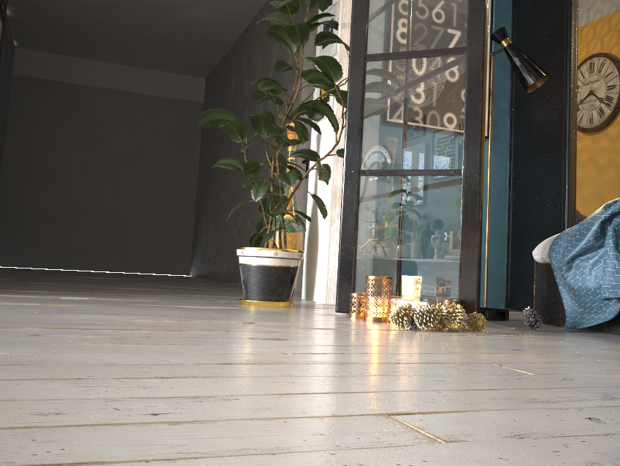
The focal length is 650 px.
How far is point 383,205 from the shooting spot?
9.65 ft

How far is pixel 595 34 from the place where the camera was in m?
4.04

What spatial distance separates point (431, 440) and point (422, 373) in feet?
1.79

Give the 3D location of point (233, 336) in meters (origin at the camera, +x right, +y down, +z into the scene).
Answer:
(-0.22, 0.29, 1.88)

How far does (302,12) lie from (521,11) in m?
1.97

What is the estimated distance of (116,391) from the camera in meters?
1.02

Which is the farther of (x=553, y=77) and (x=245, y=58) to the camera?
(x=245, y=58)

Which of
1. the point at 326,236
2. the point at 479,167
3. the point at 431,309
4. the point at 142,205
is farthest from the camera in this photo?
the point at 142,205

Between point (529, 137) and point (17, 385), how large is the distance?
3.91 meters

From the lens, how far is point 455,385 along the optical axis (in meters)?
1.23

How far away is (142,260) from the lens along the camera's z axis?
373 inches

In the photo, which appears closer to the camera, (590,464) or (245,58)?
(590,464)

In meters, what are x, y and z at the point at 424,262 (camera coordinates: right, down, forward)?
(0.51, 0.13, 2.85)

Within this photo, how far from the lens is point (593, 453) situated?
0.79 meters

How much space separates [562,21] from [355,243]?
228 centimetres

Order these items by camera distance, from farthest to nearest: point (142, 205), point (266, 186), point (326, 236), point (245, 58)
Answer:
point (142, 205) → point (245, 58) → point (326, 236) → point (266, 186)

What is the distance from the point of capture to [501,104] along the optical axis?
449 cm

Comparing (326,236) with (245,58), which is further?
(245,58)

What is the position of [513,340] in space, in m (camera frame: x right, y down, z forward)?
(0.69, 0.37, 2.20)

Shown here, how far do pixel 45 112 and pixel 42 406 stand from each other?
9.01m

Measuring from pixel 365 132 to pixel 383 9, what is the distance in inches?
23.6

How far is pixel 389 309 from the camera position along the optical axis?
288 centimetres

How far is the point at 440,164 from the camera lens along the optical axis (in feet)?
9.34
